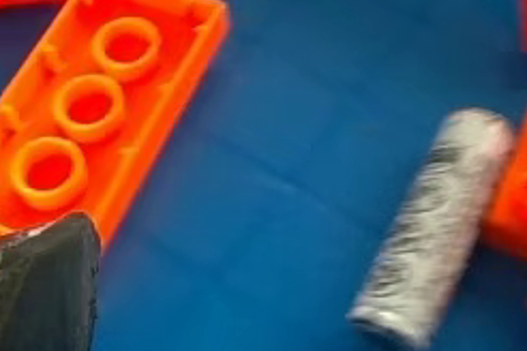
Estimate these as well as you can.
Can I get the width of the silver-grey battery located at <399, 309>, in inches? I'd say 0.6 inches.
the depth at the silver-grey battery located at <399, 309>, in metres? I'd say 0.139 metres.
